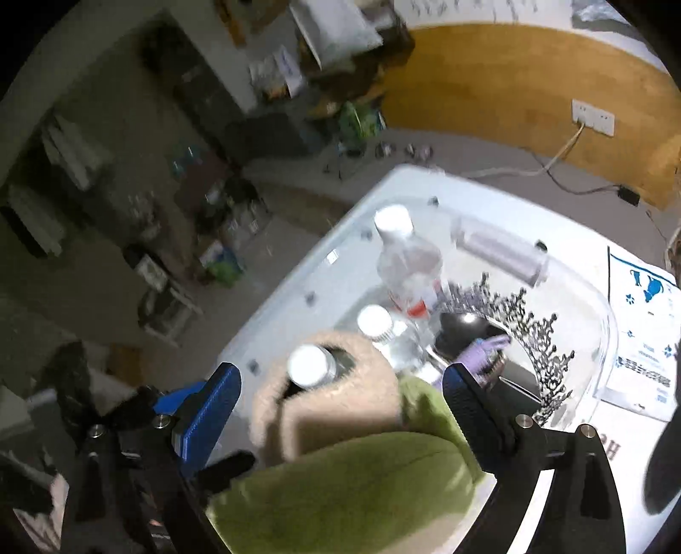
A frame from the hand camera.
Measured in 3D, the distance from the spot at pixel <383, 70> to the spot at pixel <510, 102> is 59 cm.
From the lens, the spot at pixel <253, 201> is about 200 cm away.
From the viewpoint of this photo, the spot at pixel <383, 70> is 87 cm away.
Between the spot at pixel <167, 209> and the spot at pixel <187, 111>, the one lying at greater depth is the spot at pixel <167, 209>.
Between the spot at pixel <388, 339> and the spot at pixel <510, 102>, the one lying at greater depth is the spot at pixel <510, 102>.
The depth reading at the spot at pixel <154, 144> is 144 cm.
